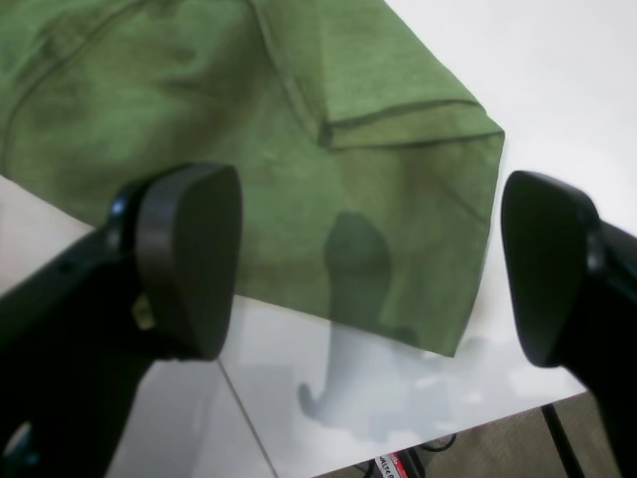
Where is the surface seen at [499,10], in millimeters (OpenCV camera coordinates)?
(68, -86, 162)

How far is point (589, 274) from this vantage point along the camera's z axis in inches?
2.65

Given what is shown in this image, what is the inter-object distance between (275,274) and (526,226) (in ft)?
0.417

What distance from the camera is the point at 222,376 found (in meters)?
0.219

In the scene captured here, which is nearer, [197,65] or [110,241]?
[110,241]

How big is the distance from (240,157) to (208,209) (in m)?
0.112

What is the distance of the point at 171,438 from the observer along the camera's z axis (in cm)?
23.2

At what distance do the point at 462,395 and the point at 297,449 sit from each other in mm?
82

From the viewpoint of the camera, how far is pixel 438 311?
0.601 feet

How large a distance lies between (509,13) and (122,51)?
14.9 centimetres

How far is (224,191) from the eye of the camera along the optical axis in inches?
3.76

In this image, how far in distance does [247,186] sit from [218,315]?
0.355 ft

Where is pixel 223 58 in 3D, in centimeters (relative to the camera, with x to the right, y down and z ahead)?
(-3.7, -7.2, 18.4)

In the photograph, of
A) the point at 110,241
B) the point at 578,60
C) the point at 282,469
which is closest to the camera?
the point at 110,241

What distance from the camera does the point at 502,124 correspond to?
168mm

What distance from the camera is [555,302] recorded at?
0.077 metres

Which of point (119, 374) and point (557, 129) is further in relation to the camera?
point (557, 129)

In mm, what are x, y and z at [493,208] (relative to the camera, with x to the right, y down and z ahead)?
(68, -12, 170)

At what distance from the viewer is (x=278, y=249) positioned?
0.196 metres

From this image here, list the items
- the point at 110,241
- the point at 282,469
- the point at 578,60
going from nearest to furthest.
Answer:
the point at 110,241
the point at 578,60
the point at 282,469

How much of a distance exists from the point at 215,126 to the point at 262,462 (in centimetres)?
15.7

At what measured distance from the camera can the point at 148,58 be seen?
0.604 ft

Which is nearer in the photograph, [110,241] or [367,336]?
[110,241]
